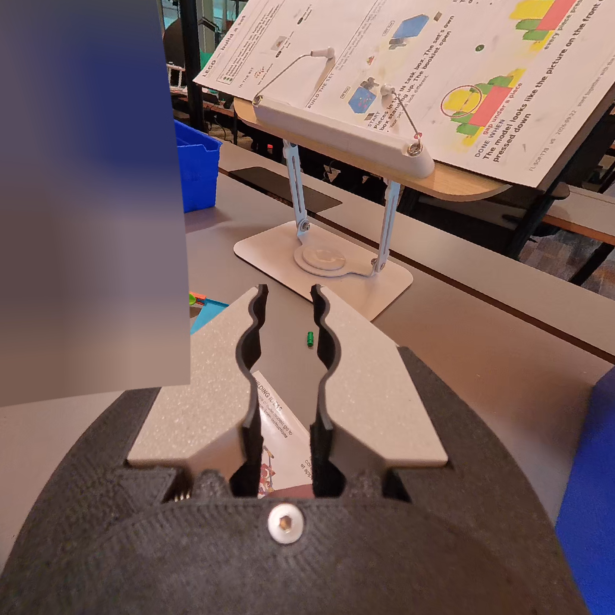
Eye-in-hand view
Operator: Checking: how far is the spot at pixel x=556, y=2 from my camera right now? I need it in inches. Round it. Answer in a sentence.
Robot: Looking through the camera, the spot at pixel x=556, y=2 is about 10 inches away.
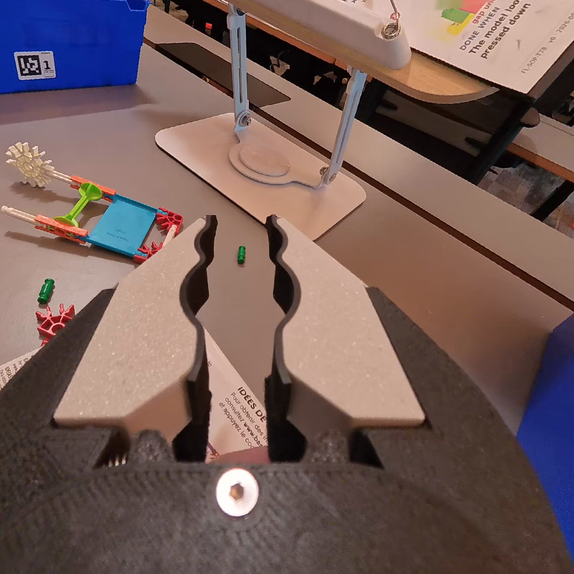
Operator: Checking: how far is the spot at pixel x=282, y=399 from my camera right now? I need it in inches. Round it. Answer in a sentence.
Robot: Looking through the camera, the spot at pixel x=282, y=399 is about 3 inches away.
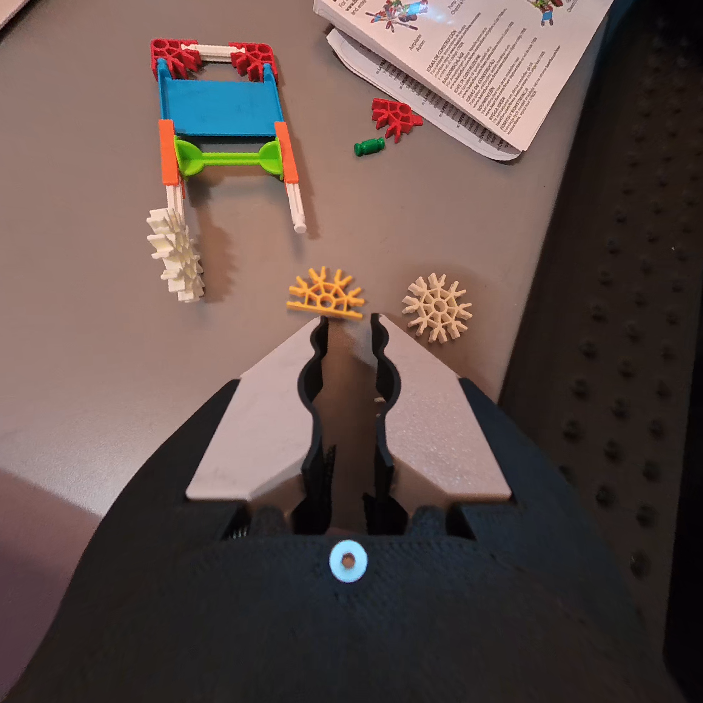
Operator: Checking: how far is the spot at pixel x=501, y=363 from my camera right now? I need it in inches. Round it. Answer in a sentence.
Robot: Looking through the camera, the spot at pixel x=501, y=363 is about 7 inches away.
